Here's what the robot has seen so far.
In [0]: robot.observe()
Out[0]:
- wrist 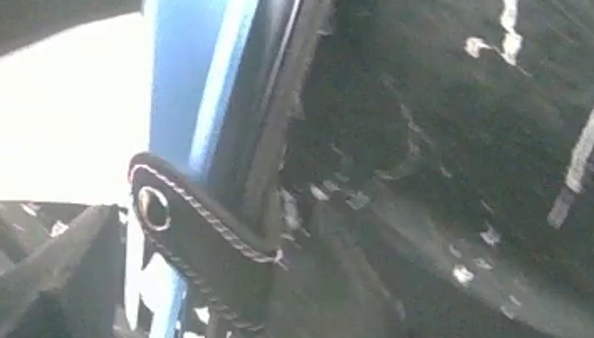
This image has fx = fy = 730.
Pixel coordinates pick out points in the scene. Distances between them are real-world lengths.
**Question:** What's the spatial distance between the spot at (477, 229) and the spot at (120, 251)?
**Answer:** About 89 millimetres.

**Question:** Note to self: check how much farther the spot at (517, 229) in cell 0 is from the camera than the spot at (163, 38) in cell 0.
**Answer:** About 36 millimetres.

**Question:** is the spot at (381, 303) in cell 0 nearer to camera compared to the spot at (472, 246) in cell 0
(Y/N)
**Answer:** Y.

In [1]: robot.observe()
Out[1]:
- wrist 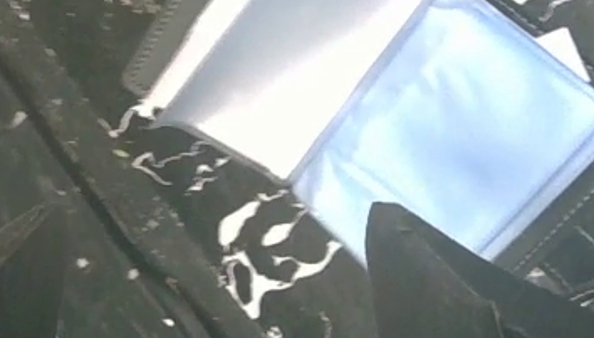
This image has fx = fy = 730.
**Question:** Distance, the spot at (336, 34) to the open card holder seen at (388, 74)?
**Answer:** About 23 millimetres.

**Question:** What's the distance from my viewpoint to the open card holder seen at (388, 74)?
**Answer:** About 252 millimetres.

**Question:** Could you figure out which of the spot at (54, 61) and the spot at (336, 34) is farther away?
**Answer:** The spot at (54, 61).

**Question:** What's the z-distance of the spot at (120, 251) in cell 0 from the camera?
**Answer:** About 144 millimetres.

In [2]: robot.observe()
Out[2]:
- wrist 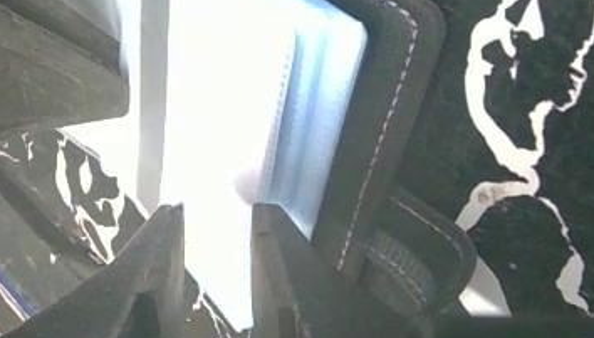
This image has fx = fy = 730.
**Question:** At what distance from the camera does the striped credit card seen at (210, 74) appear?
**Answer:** About 156 millimetres.

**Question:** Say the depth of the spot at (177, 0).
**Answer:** About 155 millimetres.

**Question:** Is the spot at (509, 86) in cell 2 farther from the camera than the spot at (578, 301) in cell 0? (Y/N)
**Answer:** N.

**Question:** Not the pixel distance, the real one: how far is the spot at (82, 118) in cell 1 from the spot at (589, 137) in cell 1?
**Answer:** About 211 millimetres.

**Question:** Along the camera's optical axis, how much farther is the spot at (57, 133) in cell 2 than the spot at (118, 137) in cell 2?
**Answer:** About 52 millimetres.

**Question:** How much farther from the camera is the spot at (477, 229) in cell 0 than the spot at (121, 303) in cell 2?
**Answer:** 94 millimetres.

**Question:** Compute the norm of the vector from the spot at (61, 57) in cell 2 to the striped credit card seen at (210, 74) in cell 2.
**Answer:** About 38 millimetres.

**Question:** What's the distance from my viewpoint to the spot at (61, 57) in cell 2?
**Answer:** About 165 millimetres.

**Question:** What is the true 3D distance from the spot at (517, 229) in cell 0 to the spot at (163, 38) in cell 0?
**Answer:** About 95 millimetres.

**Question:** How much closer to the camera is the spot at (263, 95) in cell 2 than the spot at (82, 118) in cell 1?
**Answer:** 182 millimetres.

